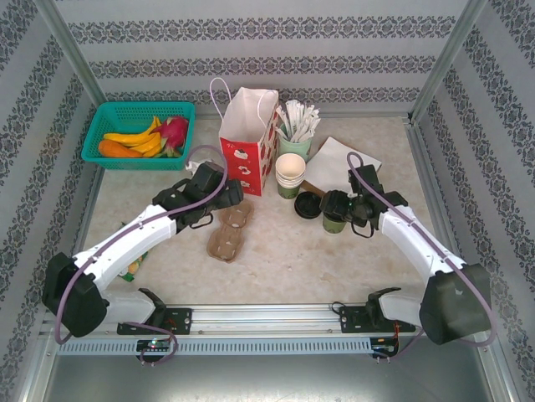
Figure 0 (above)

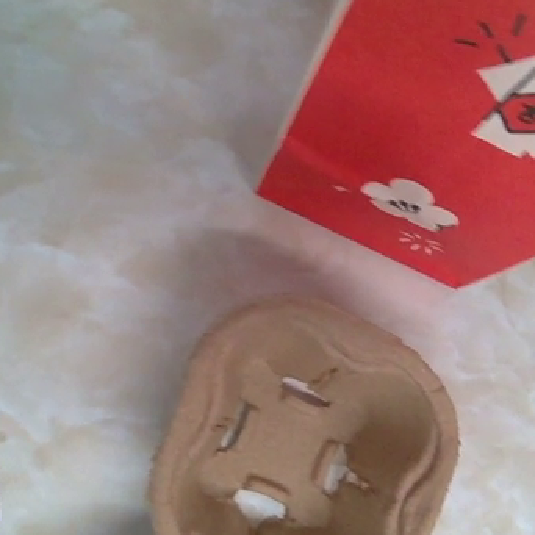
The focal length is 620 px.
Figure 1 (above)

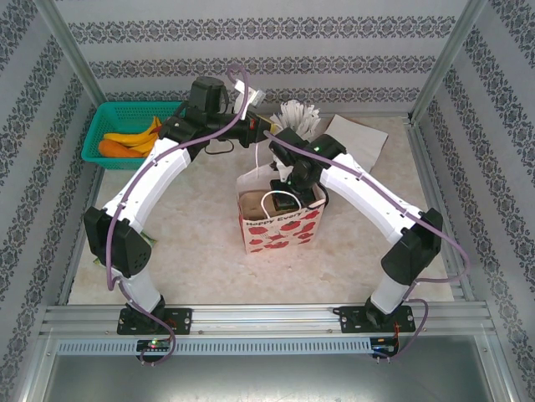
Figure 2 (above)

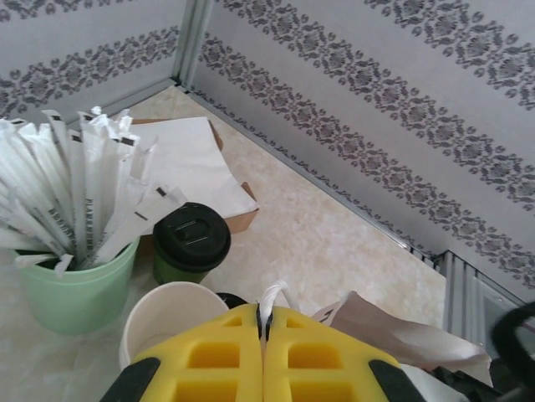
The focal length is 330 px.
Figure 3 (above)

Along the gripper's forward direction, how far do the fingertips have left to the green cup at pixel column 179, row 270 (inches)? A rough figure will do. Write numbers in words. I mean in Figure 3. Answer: eight inches
